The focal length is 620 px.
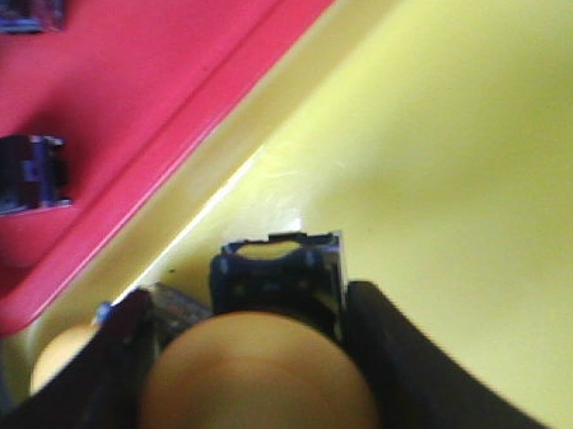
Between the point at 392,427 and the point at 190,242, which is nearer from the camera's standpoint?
the point at 392,427

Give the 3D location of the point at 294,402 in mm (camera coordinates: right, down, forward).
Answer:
(1, 26, 88)

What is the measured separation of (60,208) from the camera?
0.257m

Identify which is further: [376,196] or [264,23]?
[376,196]

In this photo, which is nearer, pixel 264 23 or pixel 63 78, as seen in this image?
pixel 264 23

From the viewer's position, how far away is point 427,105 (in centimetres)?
23.8

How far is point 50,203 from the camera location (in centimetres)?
24.1

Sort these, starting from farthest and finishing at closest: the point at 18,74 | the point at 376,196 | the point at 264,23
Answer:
the point at 18,74 > the point at 376,196 > the point at 264,23

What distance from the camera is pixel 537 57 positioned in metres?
0.232

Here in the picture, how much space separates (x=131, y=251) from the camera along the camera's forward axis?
24.2 cm

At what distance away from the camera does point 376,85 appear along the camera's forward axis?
24.1 cm

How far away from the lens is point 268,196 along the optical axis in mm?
248

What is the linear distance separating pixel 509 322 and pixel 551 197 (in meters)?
0.047

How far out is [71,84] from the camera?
259 millimetres

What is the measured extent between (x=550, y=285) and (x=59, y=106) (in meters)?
0.206

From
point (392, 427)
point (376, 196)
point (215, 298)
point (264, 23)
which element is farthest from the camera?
point (376, 196)

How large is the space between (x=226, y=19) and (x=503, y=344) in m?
0.163

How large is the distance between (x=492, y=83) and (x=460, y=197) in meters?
0.044

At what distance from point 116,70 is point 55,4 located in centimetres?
3.7

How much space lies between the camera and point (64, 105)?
259mm

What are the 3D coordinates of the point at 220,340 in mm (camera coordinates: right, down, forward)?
(-10, 18, 92)

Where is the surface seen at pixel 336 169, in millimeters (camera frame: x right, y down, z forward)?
(20, -17, 244)
